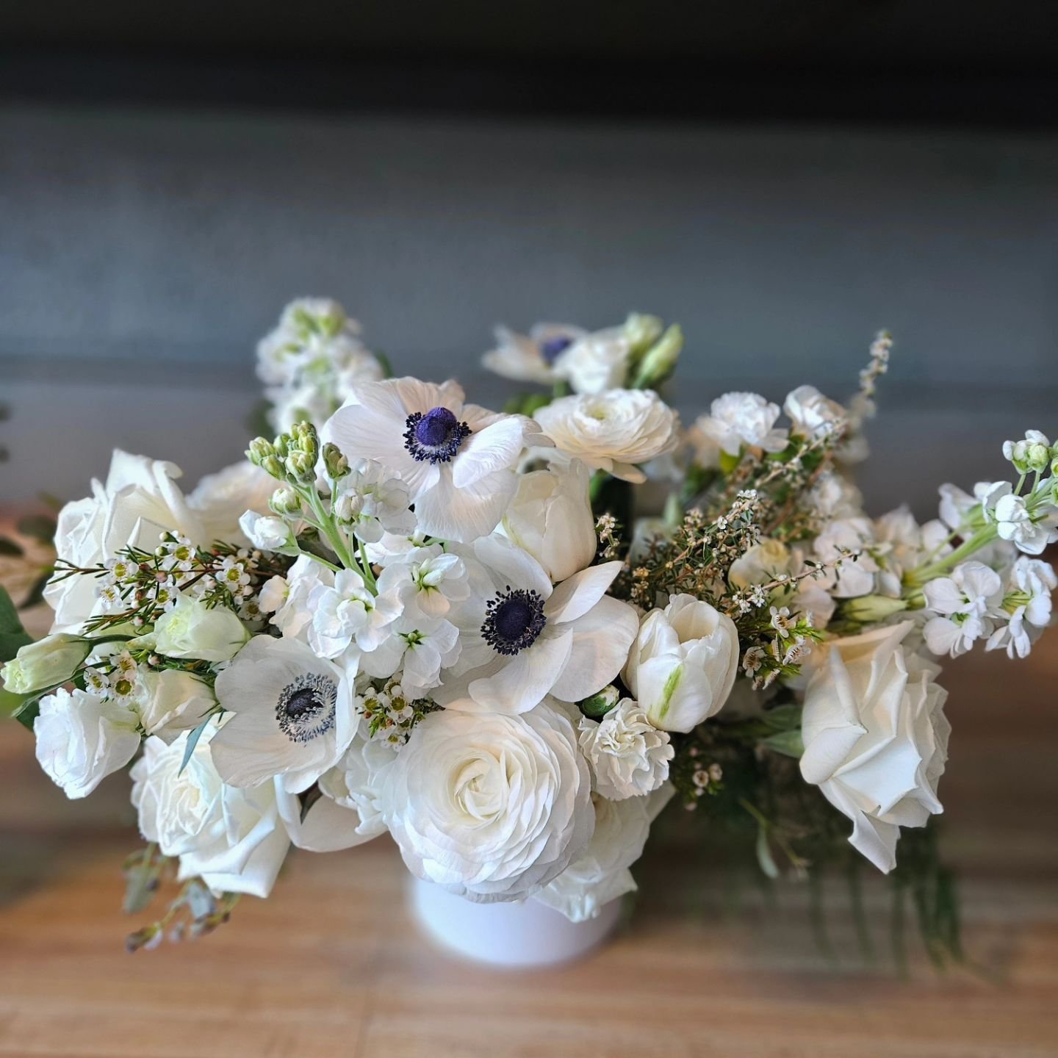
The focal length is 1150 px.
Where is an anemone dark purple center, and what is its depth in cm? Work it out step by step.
Position in the image: (434, 435)
Edges: (404, 438), (471, 430)
Apparent span = sqrt((471 - 404)^2 + (438 - 430)^2) = 67 px
Physical span ≈ 2.9 cm
Depth = focal length * physical span / apparent span = 1150 * 2.9 / 67 = 49.8 cm
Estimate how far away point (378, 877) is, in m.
0.746
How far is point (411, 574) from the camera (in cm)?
48.2
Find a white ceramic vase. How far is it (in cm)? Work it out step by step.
Position in the image: (508, 929)
Edges: (415, 914), (603, 940)
Apparent span = sqrt((603 - 415)^2 + (940 - 914)^2) = 190 px
Physical span ≈ 11.2 cm
Depth = focal length * physical span / apparent span = 1150 * 11.2 / 190 = 67.8 cm
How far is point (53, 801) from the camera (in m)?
0.803
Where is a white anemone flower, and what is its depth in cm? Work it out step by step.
Position in the image: (438, 452)
Edges: (347, 401), (512, 494)
Apparent span = sqrt((512 - 347)^2 + (494 - 401)^2) = 189 px
Physical span ≈ 8.1 cm
Depth = focal length * physical span / apparent span = 1150 * 8.1 / 189 = 49.3 cm
